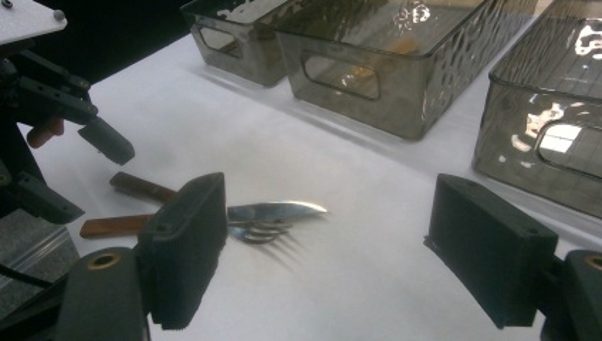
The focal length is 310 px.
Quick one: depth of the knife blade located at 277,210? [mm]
229 millimetres
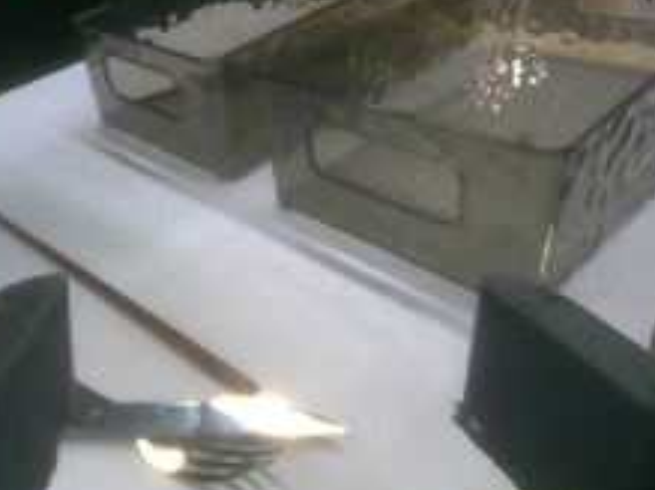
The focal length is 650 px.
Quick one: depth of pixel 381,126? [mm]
283 millimetres
